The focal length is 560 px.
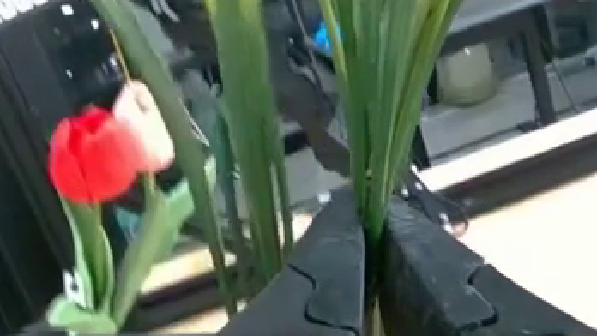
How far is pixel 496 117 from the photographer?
10.924 ft

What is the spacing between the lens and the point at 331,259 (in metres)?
0.077

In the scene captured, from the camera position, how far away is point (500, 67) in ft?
12.544

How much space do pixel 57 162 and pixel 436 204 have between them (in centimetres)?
52.2

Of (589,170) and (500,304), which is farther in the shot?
(589,170)

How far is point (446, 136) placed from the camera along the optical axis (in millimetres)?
3303

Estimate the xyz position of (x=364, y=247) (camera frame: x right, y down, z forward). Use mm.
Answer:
(10, 12, 84)

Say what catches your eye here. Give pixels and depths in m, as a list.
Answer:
- tulips (105, 153): 0.245 m

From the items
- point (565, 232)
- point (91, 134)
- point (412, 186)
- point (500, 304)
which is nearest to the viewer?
point (500, 304)

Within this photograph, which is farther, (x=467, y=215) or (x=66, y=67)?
(x=66, y=67)

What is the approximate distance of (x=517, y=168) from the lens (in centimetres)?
73.6

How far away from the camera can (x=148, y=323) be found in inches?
27.80

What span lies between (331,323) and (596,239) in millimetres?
584

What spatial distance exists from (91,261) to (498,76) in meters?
3.886

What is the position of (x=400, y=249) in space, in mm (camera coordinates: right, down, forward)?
(15, 12, 81)

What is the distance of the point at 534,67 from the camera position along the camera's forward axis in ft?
8.700

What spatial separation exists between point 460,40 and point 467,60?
8.900 ft

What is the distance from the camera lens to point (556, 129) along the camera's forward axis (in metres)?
0.806
